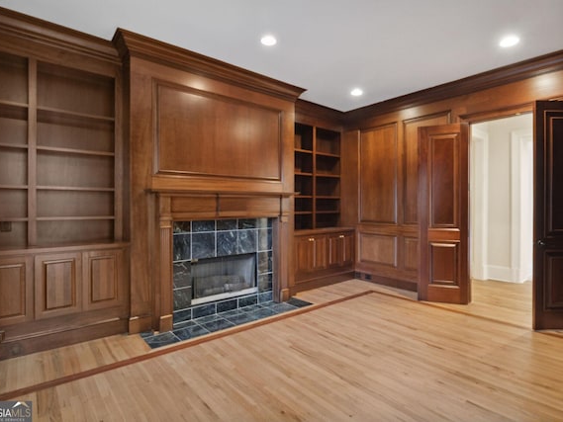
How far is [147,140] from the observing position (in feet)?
10.7

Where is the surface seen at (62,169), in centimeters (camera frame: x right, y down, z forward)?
(-217, -41, 326)

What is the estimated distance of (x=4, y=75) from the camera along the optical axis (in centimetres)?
300

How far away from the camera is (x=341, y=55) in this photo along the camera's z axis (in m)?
3.44

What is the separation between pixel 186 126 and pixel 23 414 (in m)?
2.69

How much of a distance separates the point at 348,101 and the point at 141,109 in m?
3.05

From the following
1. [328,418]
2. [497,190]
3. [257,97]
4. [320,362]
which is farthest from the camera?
[497,190]

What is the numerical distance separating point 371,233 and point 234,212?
8.39ft

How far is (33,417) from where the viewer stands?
196cm

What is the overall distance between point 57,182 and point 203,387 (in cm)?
244

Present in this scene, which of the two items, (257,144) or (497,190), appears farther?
(497,190)

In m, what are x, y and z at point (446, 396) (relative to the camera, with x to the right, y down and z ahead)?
(1.10, 1.23, 2.14)

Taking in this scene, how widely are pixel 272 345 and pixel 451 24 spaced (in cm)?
325

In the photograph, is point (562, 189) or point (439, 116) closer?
point (562, 189)

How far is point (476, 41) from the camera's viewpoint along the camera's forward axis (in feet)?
10.2

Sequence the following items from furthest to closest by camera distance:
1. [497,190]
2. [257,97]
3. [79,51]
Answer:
[497,190]
[257,97]
[79,51]

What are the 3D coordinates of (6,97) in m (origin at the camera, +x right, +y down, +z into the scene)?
(-2.52, -1.04, 3.02)

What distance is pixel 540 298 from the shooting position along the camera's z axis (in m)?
3.29

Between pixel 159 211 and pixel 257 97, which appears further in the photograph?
pixel 257 97

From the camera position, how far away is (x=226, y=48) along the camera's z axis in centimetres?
329

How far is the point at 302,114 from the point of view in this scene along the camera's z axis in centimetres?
508

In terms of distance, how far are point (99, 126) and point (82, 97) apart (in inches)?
12.7

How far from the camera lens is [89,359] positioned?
2.70m
